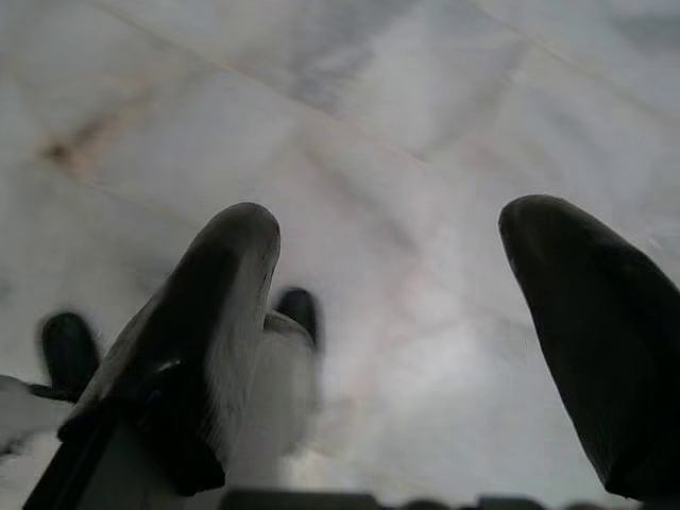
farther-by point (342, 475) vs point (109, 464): 0.552 m
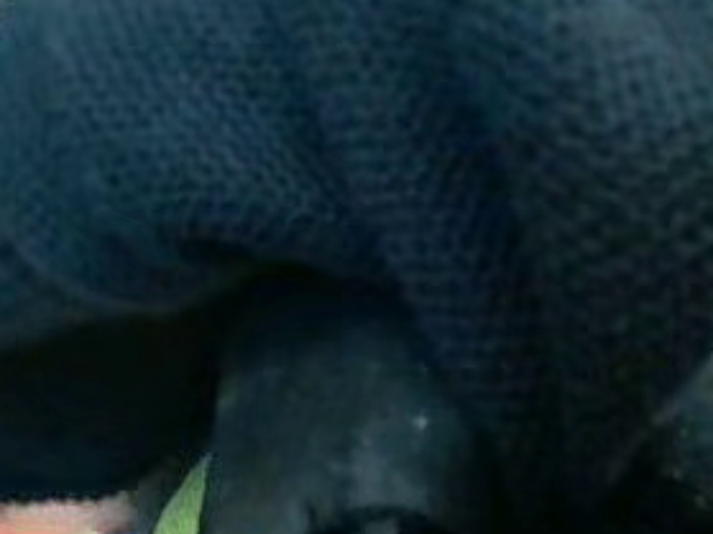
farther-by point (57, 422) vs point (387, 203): 0.023 m
